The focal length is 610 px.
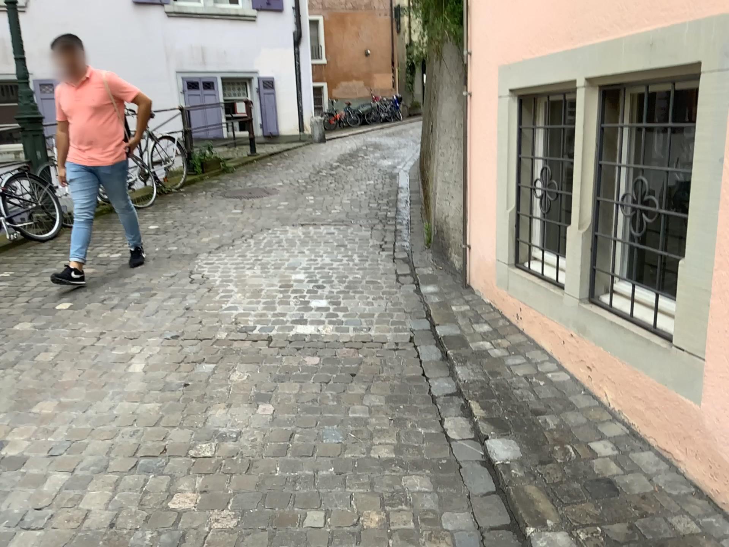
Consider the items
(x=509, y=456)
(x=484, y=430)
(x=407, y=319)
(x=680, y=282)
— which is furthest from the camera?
(x=407, y=319)

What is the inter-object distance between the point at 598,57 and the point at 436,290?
1779mm

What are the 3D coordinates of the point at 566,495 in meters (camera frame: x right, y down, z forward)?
(0.68, 0.72, 1.97)

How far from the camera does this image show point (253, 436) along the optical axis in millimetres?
2426

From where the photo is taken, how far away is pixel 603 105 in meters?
2.49

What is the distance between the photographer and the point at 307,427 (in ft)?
8.11

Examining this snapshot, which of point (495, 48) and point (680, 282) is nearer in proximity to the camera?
point (680, 282)

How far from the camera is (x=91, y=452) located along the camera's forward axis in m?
2.35

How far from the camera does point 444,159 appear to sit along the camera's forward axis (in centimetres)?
422

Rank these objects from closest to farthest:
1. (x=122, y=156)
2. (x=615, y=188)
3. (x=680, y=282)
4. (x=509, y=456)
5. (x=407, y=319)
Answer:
(x=680, y=282), (x=509, y=456), (x=615, y=188), (x=407, y=319), (x=122, y=156)

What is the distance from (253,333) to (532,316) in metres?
1.48

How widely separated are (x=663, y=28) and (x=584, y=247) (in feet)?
3.11

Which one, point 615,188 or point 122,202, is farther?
point 122,202

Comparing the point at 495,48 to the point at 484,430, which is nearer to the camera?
the point at 484,430

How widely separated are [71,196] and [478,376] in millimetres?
3152

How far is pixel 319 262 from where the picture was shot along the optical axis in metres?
4.44

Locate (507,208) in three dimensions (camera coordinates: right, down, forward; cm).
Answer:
(80, -35, 326)

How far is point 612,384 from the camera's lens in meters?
2.41

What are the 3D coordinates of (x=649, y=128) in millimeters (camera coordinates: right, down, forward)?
(1019, -510, 2121)

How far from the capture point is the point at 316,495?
2086mm

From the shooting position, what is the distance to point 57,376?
295 centimetres

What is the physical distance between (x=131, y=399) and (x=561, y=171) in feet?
7.39

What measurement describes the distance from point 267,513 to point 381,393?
840mm
